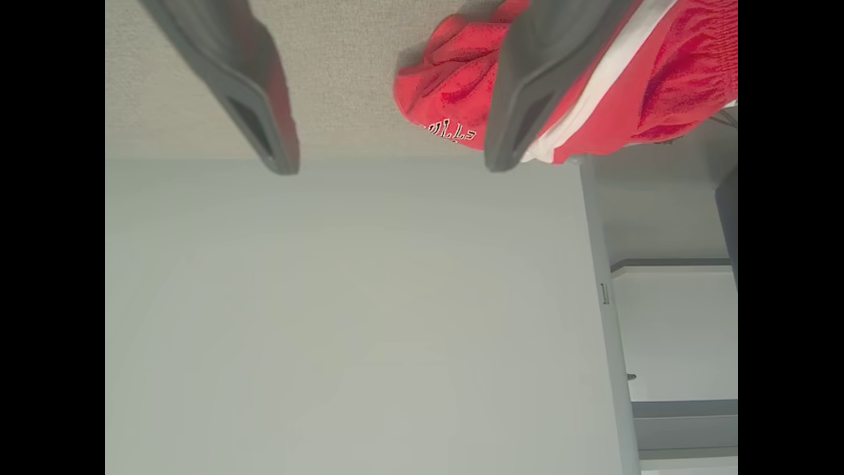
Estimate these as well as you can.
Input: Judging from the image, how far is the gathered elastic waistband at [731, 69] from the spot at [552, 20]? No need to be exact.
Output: Just about 23 centimetres.
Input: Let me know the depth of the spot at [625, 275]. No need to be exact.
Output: Estimated at 277 centimetres.
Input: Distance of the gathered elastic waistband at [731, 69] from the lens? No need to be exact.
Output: It's 24 centimetres away.
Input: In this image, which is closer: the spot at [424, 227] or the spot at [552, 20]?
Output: The spot at [552, 20], I think.
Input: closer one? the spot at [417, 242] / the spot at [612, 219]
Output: The spot at [417, 242], by the look of it.
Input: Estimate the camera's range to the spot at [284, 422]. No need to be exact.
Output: The spot at [284, 422] sits about 73 centimetres away.
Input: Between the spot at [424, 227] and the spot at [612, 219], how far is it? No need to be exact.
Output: About 149 centimetres, straight-line.
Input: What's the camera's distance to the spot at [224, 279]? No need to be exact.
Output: The spot at [224, 279] sits about 78 centimetres away.
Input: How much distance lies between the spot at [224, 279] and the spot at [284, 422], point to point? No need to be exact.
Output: Straight line: 25 centimetres.
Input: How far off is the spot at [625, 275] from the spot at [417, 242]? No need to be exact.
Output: They're about 227 centimetres apart.
